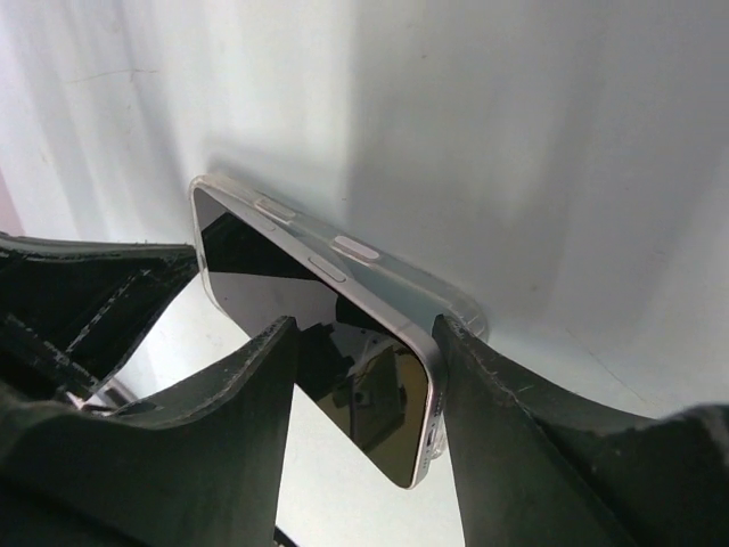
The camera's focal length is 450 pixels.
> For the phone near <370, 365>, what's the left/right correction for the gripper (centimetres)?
right: 0.3 cm
